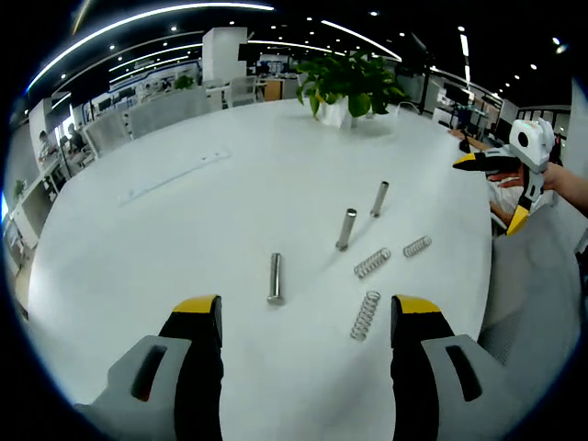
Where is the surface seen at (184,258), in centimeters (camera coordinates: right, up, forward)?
(-15.1, -5.7, 21.3)

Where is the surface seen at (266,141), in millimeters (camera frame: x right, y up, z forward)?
(-96, 203, 503)

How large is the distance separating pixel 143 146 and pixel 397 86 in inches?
37.58

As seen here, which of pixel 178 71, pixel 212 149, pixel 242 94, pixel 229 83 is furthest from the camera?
pixel 178 71

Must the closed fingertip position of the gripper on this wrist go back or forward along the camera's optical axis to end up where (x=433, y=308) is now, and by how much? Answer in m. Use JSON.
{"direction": "back", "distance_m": 0.037}

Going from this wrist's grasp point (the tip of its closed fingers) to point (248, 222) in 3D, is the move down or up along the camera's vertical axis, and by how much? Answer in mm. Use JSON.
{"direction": "up", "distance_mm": 47}

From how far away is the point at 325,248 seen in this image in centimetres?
23.9

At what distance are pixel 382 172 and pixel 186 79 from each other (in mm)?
3281

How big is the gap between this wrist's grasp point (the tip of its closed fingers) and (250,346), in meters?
0.09

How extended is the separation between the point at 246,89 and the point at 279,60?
3394 millimetres

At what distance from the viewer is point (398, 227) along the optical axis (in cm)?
27.3

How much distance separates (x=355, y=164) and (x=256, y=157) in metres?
0.22

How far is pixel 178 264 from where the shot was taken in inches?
8.10

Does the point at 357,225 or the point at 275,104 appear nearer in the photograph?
the point at 357,225

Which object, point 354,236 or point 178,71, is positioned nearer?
point 354,236

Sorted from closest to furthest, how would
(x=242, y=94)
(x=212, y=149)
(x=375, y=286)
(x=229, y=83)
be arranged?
1. (x=375, y=286)
2. (x=212, y=149)
3. (x=229, y=83)
4. (x=242, y=94)

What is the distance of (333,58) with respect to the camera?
19.40 inches

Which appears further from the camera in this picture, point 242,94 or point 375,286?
point 242,94

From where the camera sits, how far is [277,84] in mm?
3870

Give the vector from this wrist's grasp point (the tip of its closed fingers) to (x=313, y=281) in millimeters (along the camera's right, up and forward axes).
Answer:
(9, -15, 88)

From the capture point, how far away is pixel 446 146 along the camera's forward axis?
26.93 inches

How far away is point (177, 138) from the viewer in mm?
562

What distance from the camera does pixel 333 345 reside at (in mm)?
150

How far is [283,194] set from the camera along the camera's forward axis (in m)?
0.32

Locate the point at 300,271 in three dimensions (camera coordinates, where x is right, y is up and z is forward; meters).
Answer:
(-0.001, -0.064, 0.213)

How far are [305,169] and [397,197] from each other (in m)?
0.19

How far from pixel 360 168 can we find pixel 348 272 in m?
0.27
